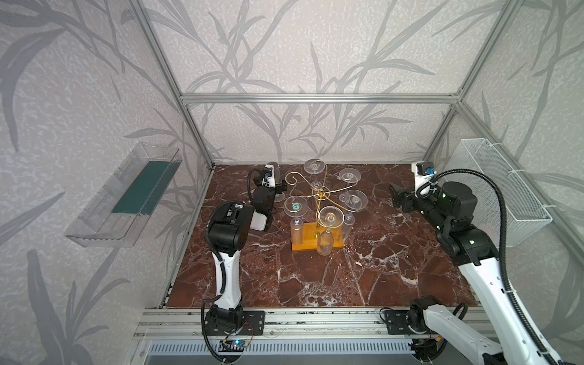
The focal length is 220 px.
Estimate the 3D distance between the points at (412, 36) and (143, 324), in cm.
138.5
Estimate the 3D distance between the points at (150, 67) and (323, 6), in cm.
64.7
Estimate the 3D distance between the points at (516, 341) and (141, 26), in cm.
125.9
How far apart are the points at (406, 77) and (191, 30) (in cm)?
83.7
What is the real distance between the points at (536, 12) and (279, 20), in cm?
78.9
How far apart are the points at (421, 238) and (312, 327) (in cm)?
57.4
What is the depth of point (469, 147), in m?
0.931
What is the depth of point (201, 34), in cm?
79.6
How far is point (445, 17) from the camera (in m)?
0.768
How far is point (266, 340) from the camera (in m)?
0.724
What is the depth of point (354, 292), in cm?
81.8
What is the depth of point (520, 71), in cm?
71.8
